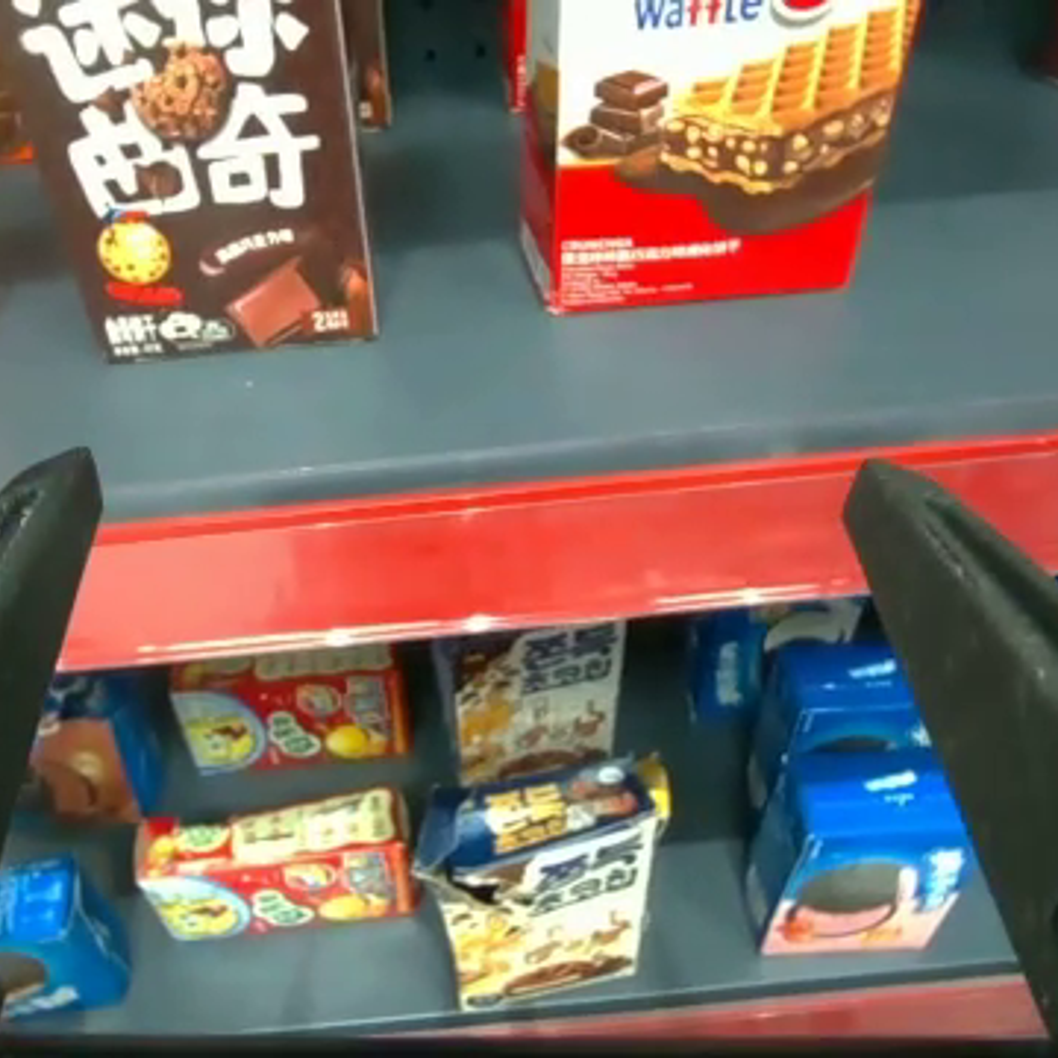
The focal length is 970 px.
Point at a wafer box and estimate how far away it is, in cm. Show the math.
Position in the image: (706, 119)
Edges: (524, 155), (886, 155)
Apparent span = 886 - 524 = 362 px
Real span ≈ 10.7 cm
Depth = focal length × real span / apparent span = 970 × 10.7 / 362 = 28.7 cm
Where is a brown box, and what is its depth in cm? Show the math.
Position in the image: (183, 98)
Edges: (45, 183), (355, 152)
Apparent span = √((355 - 45)² + (183 - 152)²) = 312 px
Real span ≈ 8.9 cm
Depth = focal length × real span / apparent span = 970 × 8.9 / 312 = 27.7 cm
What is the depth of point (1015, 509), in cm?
26.5
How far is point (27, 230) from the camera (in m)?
0.396
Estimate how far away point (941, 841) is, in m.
0.491
